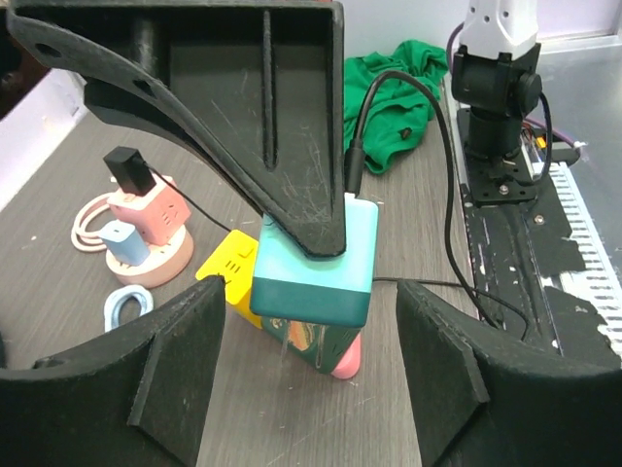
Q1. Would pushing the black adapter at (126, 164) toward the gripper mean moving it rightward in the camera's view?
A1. yes

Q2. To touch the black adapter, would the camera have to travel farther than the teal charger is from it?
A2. yes

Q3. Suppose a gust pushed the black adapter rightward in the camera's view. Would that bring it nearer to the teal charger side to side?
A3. yes

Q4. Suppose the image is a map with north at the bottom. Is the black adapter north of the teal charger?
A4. no

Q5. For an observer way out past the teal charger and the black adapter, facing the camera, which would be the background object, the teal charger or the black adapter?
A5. the teal charger

